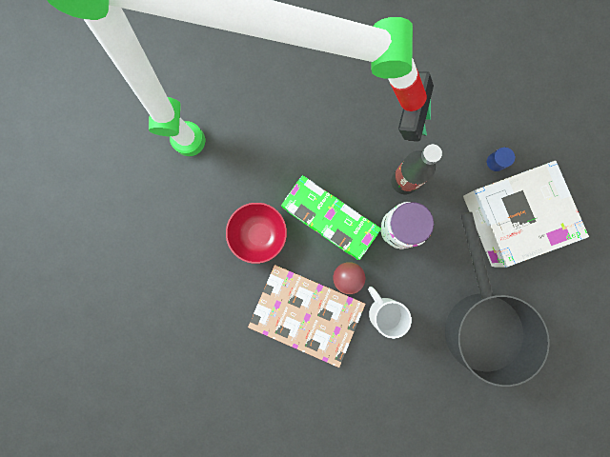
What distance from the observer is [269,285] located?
90.6 cm

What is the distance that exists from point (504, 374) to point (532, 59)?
0.685 m

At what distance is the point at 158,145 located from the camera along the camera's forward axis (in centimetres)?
96.0

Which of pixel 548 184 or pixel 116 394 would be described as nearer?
pixel 548 184

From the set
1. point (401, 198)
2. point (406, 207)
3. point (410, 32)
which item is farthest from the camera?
point (401, 198)

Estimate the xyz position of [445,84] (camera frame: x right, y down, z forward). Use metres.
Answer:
(0.314, -0.322, 0.950)

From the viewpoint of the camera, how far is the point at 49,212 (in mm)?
955

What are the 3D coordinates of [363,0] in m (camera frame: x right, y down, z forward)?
(0.134, -0.522, 0.974)

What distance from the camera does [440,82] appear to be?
0.951 m

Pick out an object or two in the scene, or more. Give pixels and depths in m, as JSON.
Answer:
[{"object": "mug", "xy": [389, 316], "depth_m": 0.905}, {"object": "bowl", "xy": [255, 232], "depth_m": 0.931}, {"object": "pot", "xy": [495, 327], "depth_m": 0.895}, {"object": "ball", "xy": [349, 278], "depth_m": 0.853}]

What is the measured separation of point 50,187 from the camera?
0.960 metres

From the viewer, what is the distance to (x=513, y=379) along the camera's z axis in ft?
2.690

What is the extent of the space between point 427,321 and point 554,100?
562 millimetres

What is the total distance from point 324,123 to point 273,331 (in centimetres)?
47.0

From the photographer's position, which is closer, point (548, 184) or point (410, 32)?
point (410, 32)

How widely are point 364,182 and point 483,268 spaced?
0.303 meters

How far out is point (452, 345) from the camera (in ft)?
2.807

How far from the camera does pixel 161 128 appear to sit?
30.52 inches
